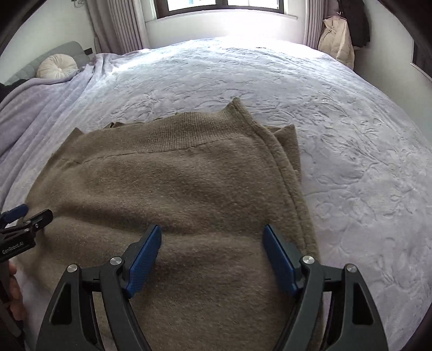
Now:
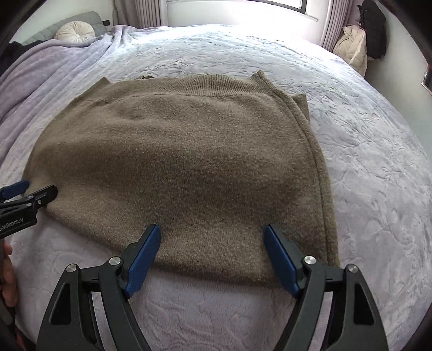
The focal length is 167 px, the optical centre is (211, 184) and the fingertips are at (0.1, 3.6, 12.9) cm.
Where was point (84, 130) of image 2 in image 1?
[60, 200]
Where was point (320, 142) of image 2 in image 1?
[315, 192]
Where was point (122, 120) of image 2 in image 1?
[85, 194]
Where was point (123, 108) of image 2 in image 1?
[88, 178]
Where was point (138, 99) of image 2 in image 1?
[101, 164]
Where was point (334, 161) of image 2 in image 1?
[332, 218]
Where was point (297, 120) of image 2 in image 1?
[283, 176]
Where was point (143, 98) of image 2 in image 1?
[105, 164]
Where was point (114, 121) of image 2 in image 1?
[78, 195]
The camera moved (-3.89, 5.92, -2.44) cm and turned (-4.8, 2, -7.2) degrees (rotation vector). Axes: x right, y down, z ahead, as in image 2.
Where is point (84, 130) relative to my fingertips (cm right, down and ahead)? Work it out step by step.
Same point in image 1: (60, 200)
Lens distortion: too large to triangulate
Estimated depth: about 15.9 cm
Right of the camera: about -16.2 cm
Down from the camera: about -6.9 cm
From the fingertips = (right, down, depth) - fingertips = (-16.2, -6.9, 15.9) - (0.1, 3.6, 12.9) = (-16.3, -10.5, 3.0) cm
Between the fingers? no
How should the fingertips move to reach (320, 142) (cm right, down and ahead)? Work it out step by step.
Same point in image 1: (315, 192)
Lens distortion: too large to triangulate
Estimated depth: about 16.6 cm
Right of the camera: about 13.4 cm
Down from the camera: about -5.1 cm
From the fingertips = (right, down, depth) - fingertips = (13.4, -5.1, 16.6) - (0.1, 3.6, 12.9) = (13.3, -8.7, 3.7) cm
Between the fingers? no
